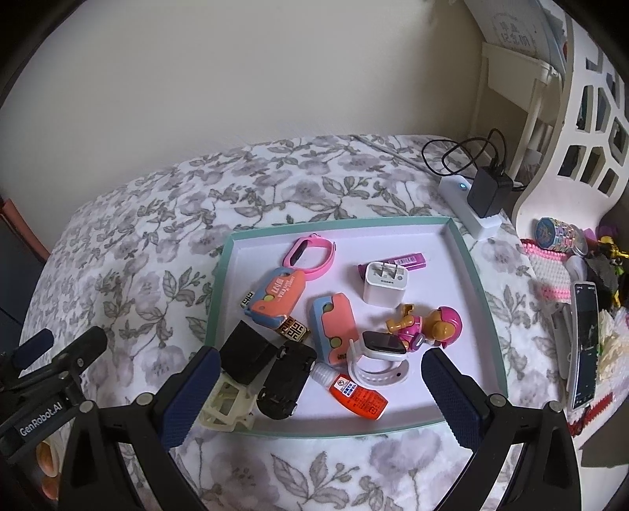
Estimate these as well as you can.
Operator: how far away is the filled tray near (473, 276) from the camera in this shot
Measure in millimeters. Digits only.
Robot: 239
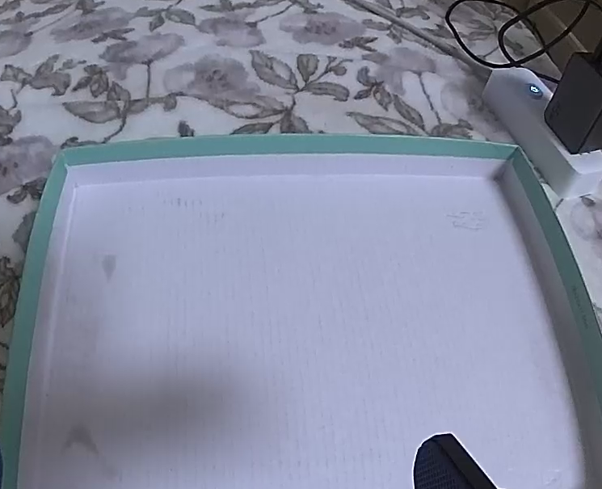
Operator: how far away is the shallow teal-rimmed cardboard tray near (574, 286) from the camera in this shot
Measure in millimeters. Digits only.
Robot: 257
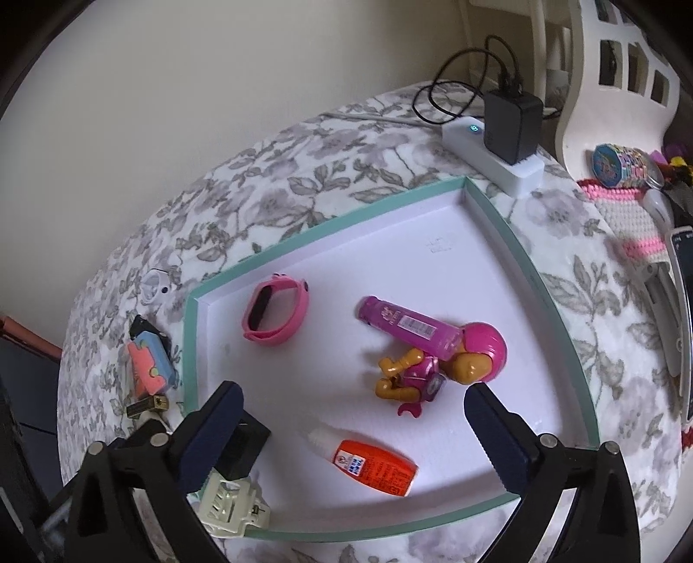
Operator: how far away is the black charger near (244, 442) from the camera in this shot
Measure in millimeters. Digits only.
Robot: 163
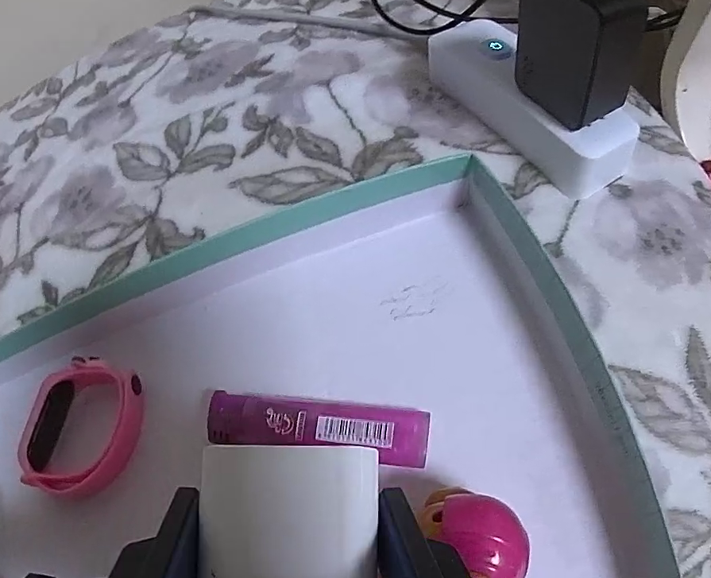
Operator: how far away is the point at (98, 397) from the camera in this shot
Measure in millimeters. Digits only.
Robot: 192
